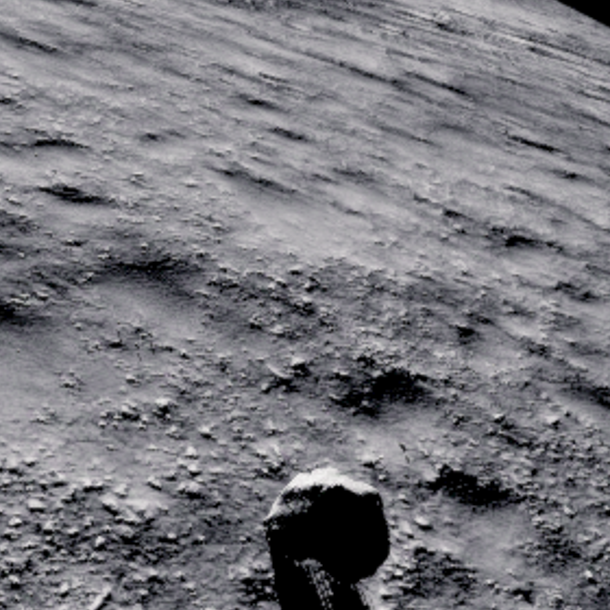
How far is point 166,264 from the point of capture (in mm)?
6034

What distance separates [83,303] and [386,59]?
1202 centimetres

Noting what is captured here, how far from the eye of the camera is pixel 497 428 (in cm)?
614

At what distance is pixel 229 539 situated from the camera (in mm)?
4224

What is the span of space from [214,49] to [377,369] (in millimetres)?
7808

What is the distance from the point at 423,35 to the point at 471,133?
791cm

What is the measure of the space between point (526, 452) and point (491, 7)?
27693 mm

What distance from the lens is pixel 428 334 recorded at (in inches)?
269

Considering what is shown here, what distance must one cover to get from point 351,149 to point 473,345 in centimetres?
415

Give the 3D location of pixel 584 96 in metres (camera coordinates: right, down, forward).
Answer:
(7.14, -5.49, 18.75)

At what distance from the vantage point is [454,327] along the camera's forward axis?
7.11 metres

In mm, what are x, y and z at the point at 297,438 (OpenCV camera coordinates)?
(-84, 928, 5129)

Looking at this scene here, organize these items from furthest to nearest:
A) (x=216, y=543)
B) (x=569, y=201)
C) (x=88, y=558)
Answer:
(x=569, y=201) > (x=216, y=543) > (x=88, y=558)

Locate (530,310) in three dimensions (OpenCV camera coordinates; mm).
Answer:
(2378, 8, 7980)

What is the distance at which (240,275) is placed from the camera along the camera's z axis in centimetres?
636

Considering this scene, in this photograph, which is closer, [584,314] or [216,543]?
[216,543]

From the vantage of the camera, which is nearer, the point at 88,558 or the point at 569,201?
the point at 88,558

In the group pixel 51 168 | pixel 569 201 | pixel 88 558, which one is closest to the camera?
pixel 88 558

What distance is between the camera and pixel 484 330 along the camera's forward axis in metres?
7.30

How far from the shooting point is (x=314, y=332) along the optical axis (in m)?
6.16

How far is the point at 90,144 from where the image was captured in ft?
23.8

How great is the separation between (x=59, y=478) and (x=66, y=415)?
0.48 m

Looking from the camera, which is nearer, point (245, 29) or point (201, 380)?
point (201, 380)
